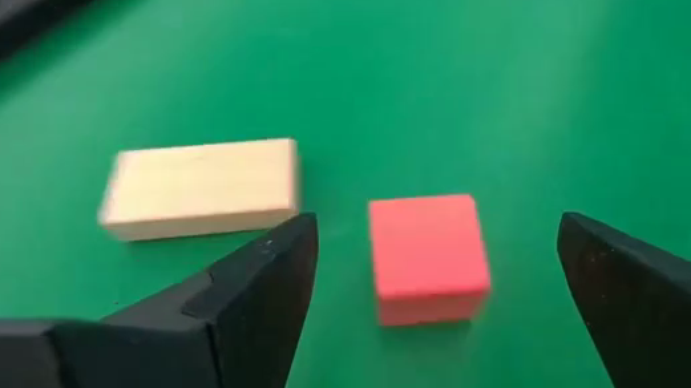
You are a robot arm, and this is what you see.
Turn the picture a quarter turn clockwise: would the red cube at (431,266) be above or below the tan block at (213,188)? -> below
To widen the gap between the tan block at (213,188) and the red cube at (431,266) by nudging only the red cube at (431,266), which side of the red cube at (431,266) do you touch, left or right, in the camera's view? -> left
